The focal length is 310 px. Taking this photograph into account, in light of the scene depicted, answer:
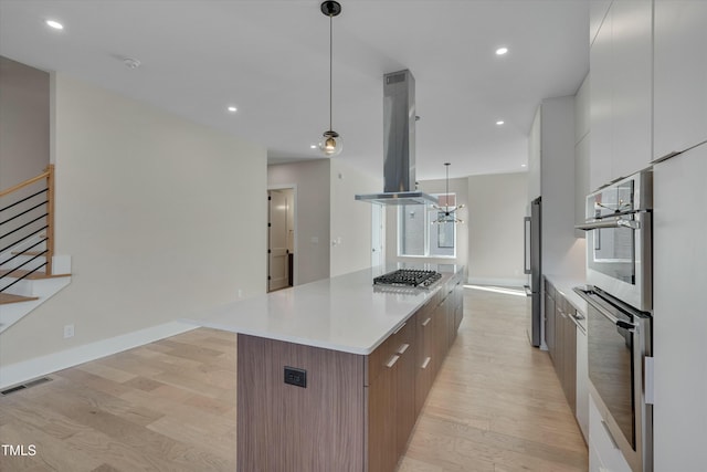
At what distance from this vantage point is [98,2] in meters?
2.08

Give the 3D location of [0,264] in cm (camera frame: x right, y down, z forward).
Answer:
(-360, 29, 321)

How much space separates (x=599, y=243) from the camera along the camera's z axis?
1361 mm

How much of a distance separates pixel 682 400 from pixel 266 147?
5623mm

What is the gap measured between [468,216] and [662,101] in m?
7.79

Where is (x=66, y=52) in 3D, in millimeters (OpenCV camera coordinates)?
(-2412, -1543, 2648)

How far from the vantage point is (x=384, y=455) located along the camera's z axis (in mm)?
1502

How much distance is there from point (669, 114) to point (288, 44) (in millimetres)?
2484

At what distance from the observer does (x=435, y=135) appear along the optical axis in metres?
4.84

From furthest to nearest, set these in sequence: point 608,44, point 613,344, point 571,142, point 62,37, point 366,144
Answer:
point 366,144, point 571,142, point 62,37, point 608,44, point 613,344

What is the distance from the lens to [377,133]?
478cm

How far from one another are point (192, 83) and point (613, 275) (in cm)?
369

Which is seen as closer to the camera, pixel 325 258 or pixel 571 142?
pixel 571 142

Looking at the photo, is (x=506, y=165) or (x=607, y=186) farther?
(x=506, y=165)

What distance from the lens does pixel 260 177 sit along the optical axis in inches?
209

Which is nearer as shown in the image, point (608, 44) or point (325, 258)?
point (608, 44)

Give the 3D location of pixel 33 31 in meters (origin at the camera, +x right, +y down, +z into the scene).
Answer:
(-2.41, -1.54, 2.37)

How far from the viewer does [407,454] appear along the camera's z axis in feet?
6.17

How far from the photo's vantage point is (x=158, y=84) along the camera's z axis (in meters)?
3.21

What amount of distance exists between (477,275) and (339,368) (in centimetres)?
752

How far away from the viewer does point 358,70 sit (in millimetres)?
2893

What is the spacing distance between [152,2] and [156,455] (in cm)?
284

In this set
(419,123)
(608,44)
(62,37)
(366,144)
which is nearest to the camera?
(608,44)
